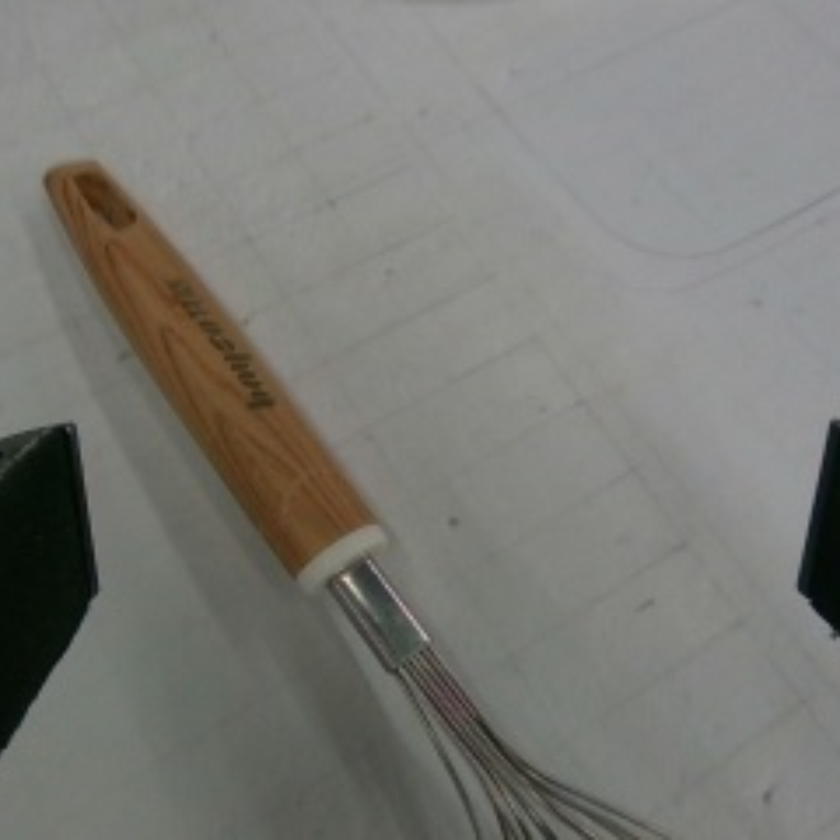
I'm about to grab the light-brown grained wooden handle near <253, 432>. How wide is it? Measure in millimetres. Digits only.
19

